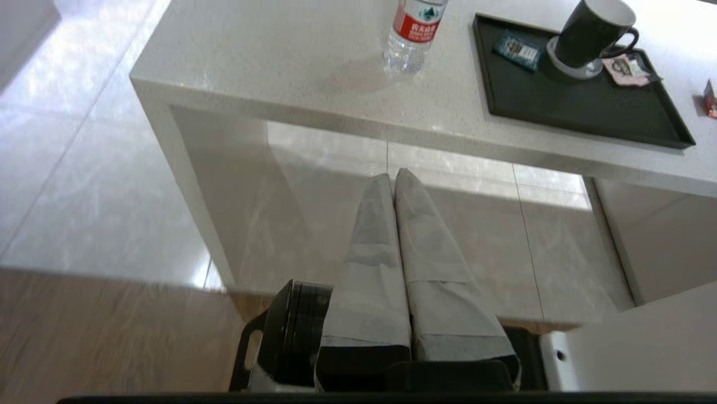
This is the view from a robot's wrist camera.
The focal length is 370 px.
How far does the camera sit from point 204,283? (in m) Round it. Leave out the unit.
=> 1.26
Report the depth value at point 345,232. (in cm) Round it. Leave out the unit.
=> 147
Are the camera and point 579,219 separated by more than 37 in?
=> yes
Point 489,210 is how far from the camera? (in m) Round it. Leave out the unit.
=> 1.62
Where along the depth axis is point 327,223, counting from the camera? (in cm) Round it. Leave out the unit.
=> 147
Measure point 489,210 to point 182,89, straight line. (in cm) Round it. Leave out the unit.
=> 141
